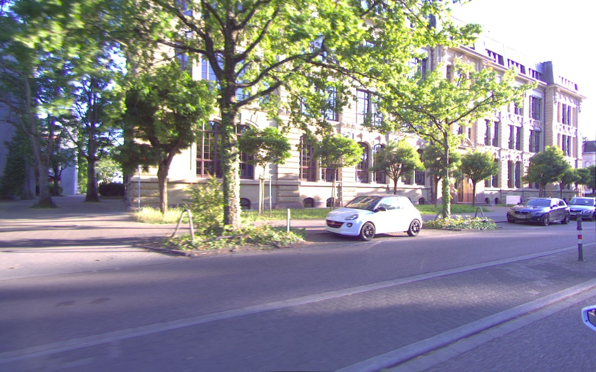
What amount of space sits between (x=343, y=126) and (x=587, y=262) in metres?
20.5

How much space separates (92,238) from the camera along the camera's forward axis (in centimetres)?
859

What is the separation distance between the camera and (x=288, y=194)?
71.7 feet

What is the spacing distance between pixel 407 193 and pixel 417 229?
19606mm

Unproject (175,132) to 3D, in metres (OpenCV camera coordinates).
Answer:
(-5.78, -2.46, 14.14)

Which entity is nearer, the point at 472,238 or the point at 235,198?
the point at 235,198

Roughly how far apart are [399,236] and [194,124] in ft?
30.7

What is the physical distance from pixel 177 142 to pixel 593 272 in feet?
45.5

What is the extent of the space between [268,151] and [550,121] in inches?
1848

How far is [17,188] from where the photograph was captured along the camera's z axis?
30.1 m

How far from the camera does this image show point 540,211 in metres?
16.0

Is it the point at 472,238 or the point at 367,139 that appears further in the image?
the point at 367,139

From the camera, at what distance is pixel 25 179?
31055 millimetres

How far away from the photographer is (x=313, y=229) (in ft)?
36.8

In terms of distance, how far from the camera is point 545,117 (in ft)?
146

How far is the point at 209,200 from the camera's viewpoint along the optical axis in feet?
29.3

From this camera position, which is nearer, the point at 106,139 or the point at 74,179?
the point at 106,139

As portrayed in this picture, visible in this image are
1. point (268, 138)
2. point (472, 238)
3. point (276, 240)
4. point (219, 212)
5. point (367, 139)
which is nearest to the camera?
point (276, 240)

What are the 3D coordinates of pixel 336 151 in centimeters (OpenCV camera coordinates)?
(203, -201, 1734)

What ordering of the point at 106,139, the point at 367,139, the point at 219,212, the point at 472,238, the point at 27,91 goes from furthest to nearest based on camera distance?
the point at 106,139, the point at 367,139, the point at 27,91, the point at 472,238, the point at 219,212

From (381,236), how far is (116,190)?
40440 mm

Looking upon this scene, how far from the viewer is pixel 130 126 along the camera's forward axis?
42.6ft

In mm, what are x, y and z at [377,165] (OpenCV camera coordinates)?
(5312, -1525, 21018)
